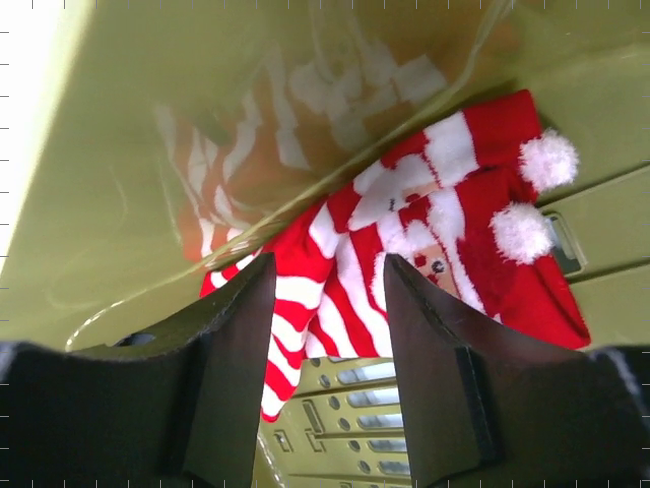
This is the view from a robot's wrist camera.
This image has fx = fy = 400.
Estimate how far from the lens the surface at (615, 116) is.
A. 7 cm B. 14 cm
B
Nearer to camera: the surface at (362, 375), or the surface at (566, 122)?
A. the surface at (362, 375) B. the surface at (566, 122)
B
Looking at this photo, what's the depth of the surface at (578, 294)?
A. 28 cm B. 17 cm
B
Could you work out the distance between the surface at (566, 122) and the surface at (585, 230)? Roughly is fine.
4 cm
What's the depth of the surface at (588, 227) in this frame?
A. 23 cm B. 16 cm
B
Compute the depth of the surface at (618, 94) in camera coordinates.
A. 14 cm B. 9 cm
A
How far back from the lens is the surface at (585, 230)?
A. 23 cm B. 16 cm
B
